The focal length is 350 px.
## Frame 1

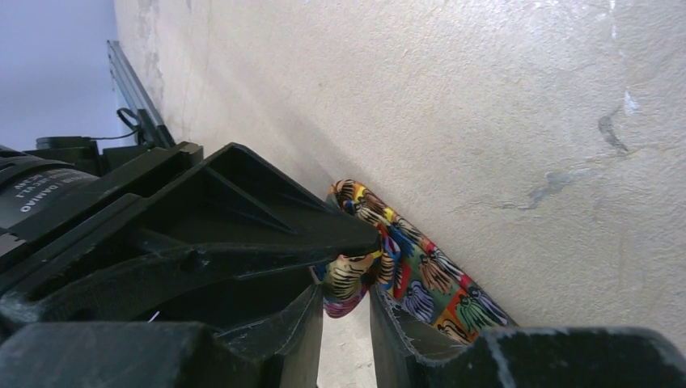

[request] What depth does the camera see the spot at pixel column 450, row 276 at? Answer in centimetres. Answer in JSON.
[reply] {"estimate_cm": 14.5}
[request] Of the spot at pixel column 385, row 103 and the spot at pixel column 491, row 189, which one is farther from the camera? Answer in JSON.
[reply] {"estimate": "spot at pixel column 385, row 103"}
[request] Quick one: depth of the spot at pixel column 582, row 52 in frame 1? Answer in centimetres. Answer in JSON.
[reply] {"estimate_cm": 9.6}
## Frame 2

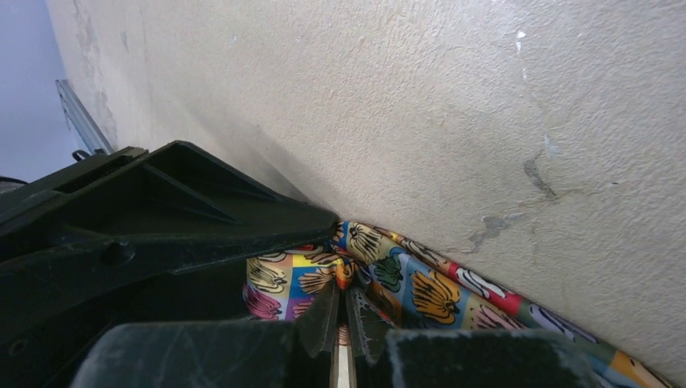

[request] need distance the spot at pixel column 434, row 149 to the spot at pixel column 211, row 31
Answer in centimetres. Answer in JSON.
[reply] {"estimate_cm": 14.8}
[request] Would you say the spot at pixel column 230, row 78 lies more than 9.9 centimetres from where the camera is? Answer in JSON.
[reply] {"estimate": true}
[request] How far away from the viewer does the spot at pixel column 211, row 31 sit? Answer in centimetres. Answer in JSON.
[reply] {"estimate_cm": 18.7}
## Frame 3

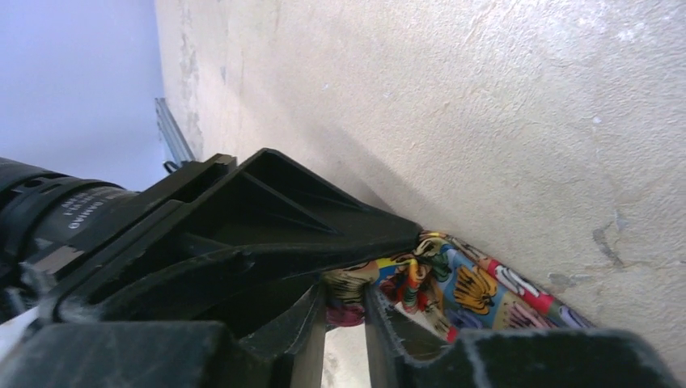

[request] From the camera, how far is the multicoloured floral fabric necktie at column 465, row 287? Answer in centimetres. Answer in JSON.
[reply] {"estimate_cm": 13.5}
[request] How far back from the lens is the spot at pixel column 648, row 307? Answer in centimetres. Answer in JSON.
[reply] {"estimate_cm": 9.3}
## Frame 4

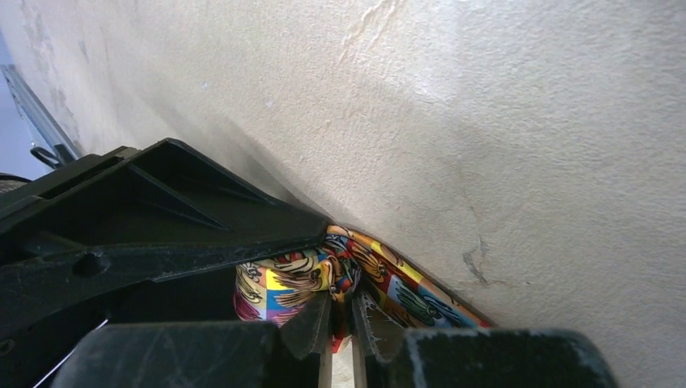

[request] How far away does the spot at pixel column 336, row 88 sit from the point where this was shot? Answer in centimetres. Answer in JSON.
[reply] {"estimate_cm": 12.0}
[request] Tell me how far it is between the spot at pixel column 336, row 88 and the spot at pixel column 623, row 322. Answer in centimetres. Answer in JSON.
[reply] {"estimate_cm": 10.6}
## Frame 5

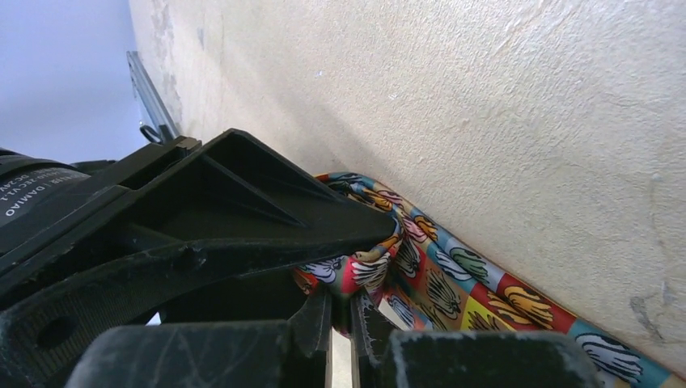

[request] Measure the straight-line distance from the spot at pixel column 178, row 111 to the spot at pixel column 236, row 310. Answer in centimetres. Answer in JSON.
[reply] {"estimate_cm": 39.2}
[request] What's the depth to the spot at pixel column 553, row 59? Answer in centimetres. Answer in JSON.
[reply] {"estimate_cm": 8.9}
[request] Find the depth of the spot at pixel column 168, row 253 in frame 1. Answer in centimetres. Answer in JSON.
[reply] {"estimate_cm": 10.9}
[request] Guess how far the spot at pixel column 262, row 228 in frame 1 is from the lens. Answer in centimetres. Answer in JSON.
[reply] {"estimate_cm": 14.3}
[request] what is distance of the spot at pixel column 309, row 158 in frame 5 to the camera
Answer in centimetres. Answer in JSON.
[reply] {"estimate_cm": 20.6}
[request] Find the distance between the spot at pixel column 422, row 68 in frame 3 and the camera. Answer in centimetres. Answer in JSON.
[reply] {"estimate_cm": 13.9}
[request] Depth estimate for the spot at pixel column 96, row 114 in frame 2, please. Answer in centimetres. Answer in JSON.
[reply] {"estimate_cm": 47.7}
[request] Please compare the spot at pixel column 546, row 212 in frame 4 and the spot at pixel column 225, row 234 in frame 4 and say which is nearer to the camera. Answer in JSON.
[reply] {"estimate": "spot at pixel column 546, row 212 in frame 4"}
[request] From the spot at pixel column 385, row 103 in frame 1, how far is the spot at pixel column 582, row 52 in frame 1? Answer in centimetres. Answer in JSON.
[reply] {"estimate_cm": 7.8}
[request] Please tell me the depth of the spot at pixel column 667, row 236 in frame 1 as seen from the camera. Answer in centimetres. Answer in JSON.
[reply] {"estimate_cm": 9.0}
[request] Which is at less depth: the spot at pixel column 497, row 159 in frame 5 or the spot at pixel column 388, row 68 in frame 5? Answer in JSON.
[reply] {"estimate": "spot at pixel column 497, row 159 in frame 5"}
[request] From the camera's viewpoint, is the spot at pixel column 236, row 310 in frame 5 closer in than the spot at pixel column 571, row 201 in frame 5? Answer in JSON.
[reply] {"estimate": false}
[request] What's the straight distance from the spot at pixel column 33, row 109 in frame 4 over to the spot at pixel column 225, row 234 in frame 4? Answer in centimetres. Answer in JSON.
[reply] {"estimate_cm": 61.5}
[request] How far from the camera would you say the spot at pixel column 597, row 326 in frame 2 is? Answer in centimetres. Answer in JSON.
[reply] {"estimate_cm": 9.1}
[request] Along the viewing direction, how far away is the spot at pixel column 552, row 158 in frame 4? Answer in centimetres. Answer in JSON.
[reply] {"estimate_cm": 8.3}
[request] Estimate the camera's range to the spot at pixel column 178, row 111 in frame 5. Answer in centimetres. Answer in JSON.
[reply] {"estimate_cm": 45.8}
